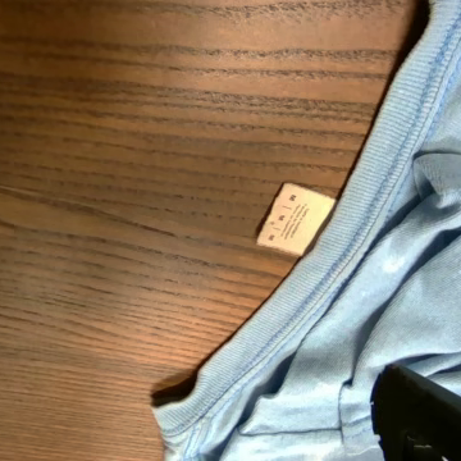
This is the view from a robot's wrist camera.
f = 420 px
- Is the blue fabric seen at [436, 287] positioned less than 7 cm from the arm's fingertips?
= no
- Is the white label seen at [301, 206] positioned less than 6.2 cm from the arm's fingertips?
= no
